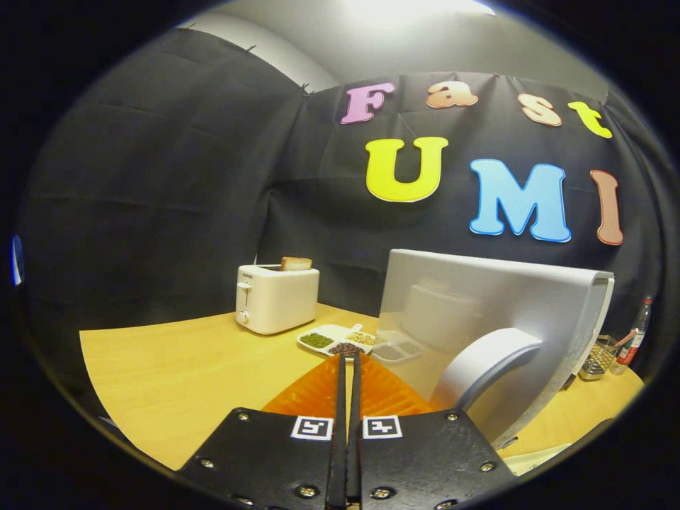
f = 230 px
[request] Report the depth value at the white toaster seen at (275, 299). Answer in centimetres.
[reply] 44.8 cm
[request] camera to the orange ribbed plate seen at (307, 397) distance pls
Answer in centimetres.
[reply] 8.8 cm
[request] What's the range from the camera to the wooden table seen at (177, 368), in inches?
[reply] 10.4 in
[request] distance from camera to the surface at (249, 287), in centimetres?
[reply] 43.1 cm
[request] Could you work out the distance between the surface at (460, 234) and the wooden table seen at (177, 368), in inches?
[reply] 30.6 in
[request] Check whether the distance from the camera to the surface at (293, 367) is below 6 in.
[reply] Nope
